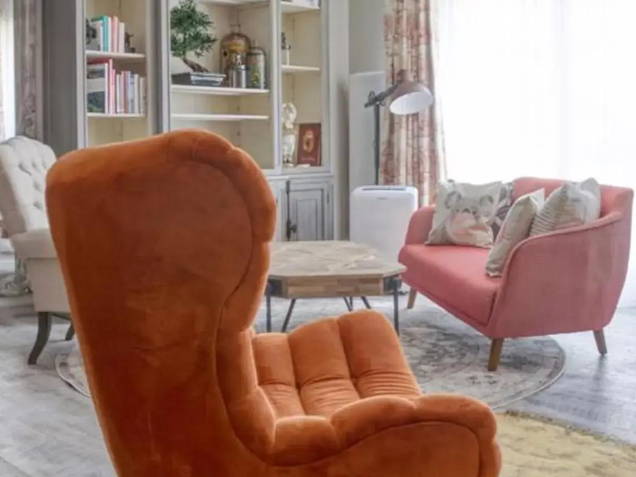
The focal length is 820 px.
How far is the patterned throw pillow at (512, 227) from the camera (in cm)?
358.8
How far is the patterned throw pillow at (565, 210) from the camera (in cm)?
355.1
